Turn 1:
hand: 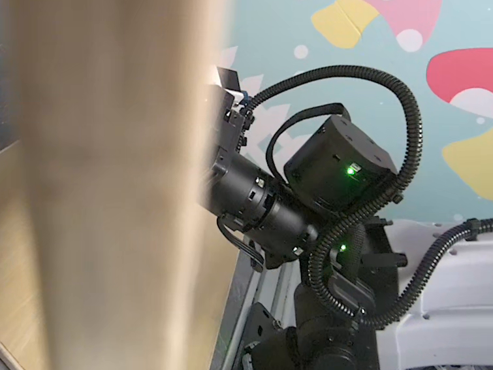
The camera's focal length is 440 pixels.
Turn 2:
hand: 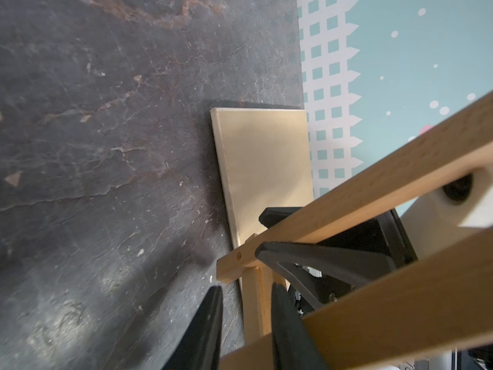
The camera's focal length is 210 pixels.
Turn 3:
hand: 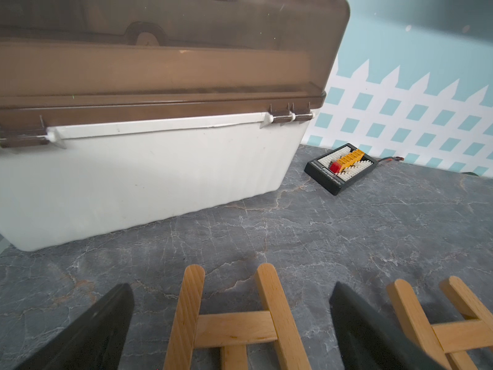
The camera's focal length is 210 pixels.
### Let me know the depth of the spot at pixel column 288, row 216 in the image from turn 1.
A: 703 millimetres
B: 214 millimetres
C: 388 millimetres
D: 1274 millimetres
C

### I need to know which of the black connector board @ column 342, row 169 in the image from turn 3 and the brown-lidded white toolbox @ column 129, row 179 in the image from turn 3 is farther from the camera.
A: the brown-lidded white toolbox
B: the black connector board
B

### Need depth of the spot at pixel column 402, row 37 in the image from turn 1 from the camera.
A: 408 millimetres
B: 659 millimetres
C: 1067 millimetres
B

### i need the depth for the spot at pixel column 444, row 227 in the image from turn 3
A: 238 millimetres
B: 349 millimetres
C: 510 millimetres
B

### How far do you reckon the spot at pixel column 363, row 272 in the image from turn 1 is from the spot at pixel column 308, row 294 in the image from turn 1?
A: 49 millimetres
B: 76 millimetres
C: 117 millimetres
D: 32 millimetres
A

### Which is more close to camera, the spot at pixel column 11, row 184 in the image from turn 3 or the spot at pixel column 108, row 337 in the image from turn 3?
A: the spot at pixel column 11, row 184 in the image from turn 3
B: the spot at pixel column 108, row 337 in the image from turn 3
B

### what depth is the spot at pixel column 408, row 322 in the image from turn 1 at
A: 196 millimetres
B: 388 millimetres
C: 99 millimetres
B

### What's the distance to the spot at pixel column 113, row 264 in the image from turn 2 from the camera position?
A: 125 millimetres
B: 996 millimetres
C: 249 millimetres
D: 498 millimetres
A

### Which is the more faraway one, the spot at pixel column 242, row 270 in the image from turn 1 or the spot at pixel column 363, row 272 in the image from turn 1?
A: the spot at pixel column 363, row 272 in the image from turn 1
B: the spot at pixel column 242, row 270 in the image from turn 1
B

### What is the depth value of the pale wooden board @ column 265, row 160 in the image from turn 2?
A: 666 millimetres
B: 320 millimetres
B

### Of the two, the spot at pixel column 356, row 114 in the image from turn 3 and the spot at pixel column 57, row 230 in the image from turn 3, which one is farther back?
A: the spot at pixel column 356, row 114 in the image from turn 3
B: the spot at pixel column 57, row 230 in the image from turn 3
A

